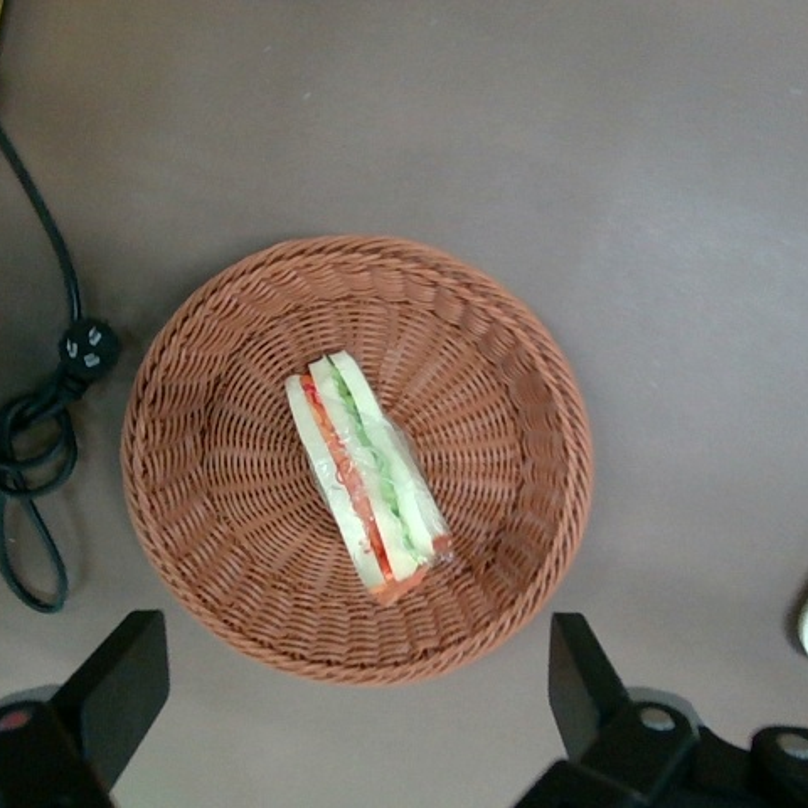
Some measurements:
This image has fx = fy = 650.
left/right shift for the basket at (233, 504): left 11.1 centimeters
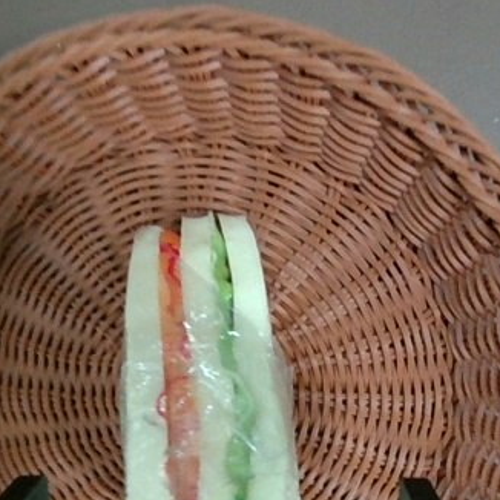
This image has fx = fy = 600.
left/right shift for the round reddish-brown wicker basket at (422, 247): right 7.5 centimeters
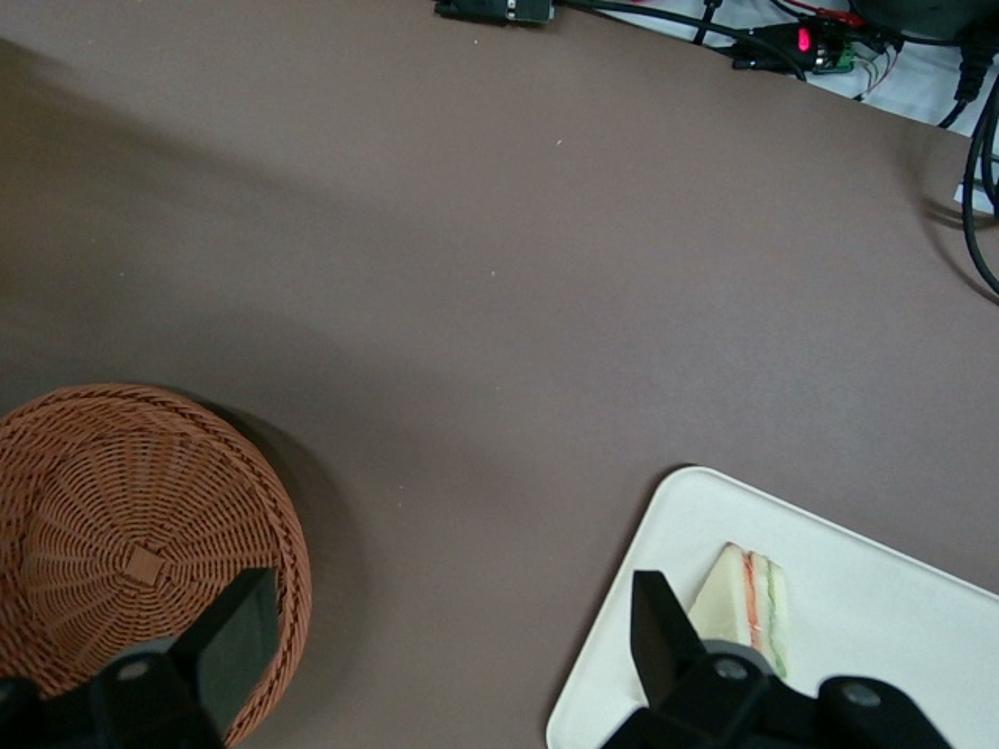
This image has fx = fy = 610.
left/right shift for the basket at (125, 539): left 28.4 centimeters
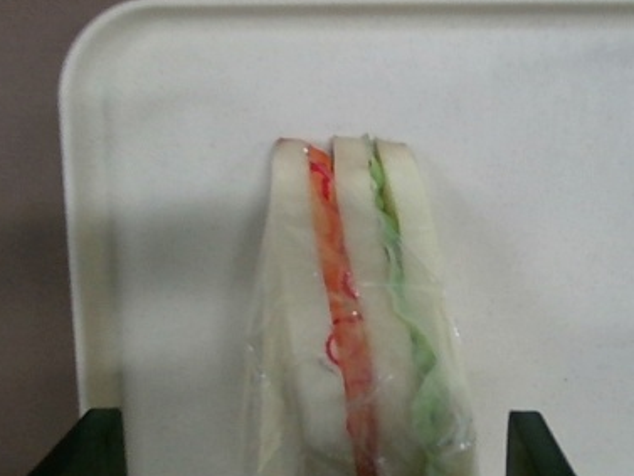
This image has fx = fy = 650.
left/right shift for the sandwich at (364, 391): right 1.1 centimeters
